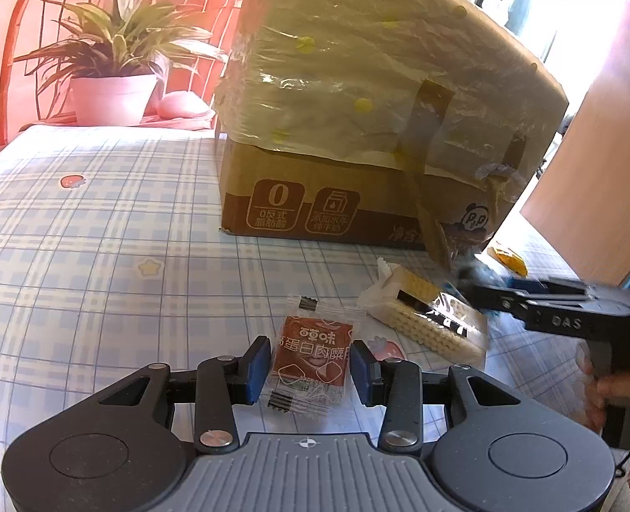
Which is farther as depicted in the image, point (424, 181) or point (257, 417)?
point (424, 181)

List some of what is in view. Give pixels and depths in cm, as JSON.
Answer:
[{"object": "pale blue checked tablecloth", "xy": [83, 249], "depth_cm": 16.6}, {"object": "potted plant", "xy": [113, 73], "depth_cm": 31.7}]

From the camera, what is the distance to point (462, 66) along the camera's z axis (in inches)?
6.20

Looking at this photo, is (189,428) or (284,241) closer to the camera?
(189,428)

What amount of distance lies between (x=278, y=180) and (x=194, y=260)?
0.242ft

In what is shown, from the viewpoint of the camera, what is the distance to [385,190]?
21.9 centimetres

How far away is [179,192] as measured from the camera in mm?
239

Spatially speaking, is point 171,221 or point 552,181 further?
point 552,181

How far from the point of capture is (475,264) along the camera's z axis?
0.937 feet

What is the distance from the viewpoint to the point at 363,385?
9.9 centimetres

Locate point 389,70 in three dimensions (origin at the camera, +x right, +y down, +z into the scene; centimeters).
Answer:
(4.3, -10.8, 15.4)

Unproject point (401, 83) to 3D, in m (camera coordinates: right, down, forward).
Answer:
(0.052, -0.103, 0.162)

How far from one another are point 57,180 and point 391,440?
30.9cm

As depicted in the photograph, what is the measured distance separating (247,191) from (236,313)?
0.252 ft

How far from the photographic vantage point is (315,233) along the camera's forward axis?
0.761ft

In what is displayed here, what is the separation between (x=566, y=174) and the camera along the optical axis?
481 mm

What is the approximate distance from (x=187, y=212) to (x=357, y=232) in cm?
13.2

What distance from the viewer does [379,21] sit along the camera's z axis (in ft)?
0.43
